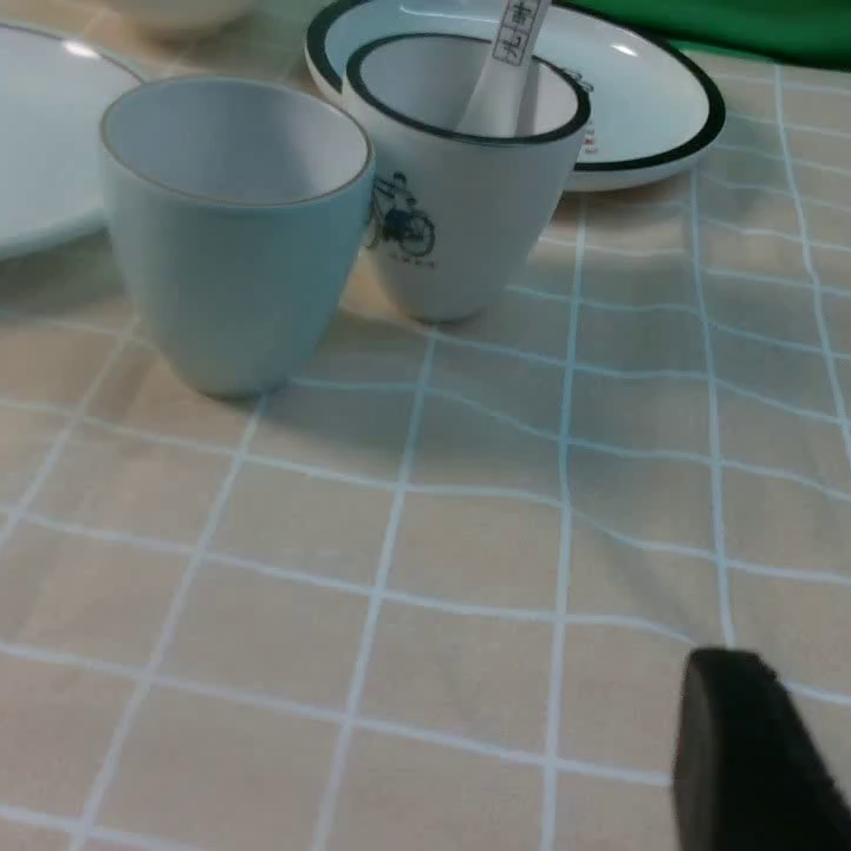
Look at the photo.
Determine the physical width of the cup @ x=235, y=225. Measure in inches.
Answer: Probably around 2.7 in.
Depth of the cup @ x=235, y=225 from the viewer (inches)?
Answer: Around 10.7 in.
